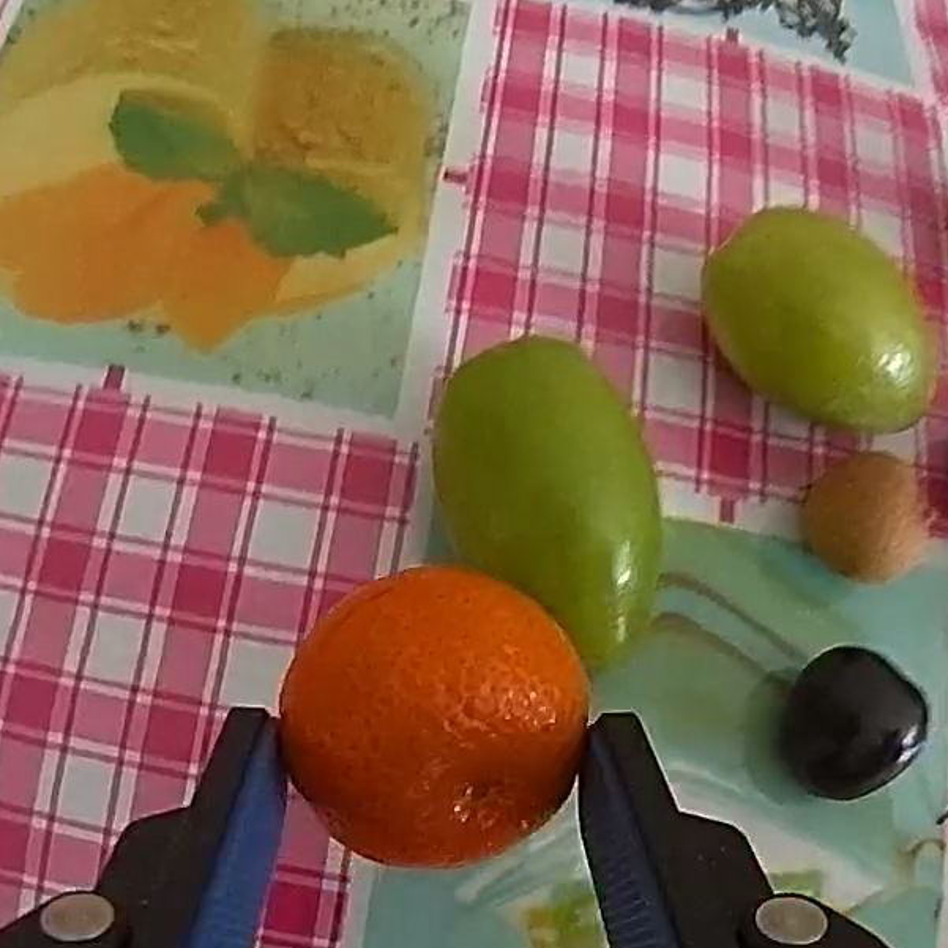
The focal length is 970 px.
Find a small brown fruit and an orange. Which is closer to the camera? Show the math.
Small brown fruit: pixel (863, 518), depth ≈ 16.4 cm
Orange: pixel (434, 704), depth ≈ 10.9 cm
Comparison: 10.9 < 16.4
Closer: orange
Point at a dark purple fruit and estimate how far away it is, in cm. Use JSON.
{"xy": [855, 718], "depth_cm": 15.3}
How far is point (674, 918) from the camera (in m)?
0.080
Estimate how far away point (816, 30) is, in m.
0.227
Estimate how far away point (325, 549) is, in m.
0.173
